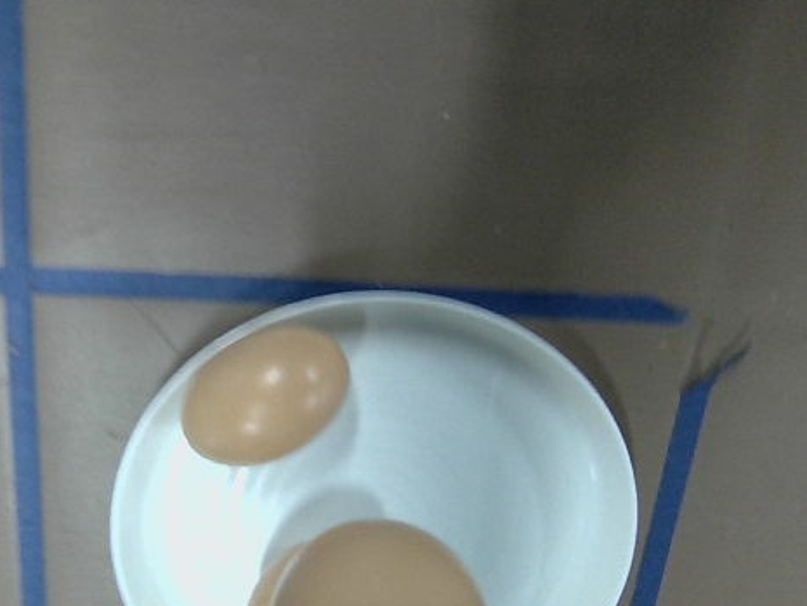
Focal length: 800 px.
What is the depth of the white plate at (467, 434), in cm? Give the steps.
Real span ≈ 18.4 cm
Opposite edges: (112, 507), (631, 470)
Apparent span = √((631 − 112)² + (507 − 470)²) = 520 px
Distance from the camera = focal length × real span ÷ apparent span = 800 × 18.4 ÷ 520 = 28.3 cm
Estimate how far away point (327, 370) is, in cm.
26.5
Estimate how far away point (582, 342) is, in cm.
28.1
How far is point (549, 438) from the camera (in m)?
0.29
